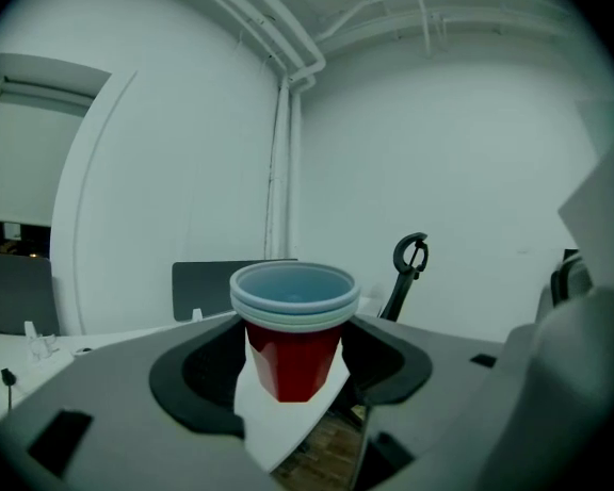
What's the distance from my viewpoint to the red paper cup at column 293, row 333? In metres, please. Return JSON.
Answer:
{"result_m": 0.068}
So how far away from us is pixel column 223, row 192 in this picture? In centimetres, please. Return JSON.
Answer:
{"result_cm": 78.0}
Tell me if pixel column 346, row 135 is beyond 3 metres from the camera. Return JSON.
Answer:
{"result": false}
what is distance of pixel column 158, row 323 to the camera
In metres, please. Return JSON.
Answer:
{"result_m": 0.485}
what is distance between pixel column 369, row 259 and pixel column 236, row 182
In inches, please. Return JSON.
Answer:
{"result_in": 39.3}
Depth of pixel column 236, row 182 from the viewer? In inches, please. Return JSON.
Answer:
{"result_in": 33.3}
